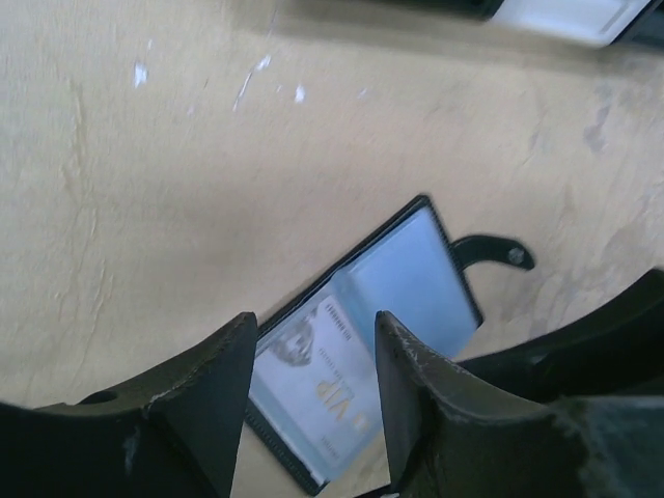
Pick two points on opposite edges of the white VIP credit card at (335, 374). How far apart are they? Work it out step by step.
Physical span ≈ 5.4 cm
Edge pixels: (287, 413), (367, 349)
Apparent span = √((367 − 287)² + (413 − 349)²) = 102 px
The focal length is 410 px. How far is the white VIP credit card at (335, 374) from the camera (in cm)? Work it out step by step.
Distance = focal length × physical span / apparent span = 410 × 5.4 / 102 = 21.7 cm
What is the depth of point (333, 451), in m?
0.223
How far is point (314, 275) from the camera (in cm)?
21.4
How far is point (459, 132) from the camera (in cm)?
25.4
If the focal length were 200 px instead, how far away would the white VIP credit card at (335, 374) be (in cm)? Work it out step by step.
Distance = focal length × physical span / apparent span = 200 × 5.4 / 102 = 10.6 cm
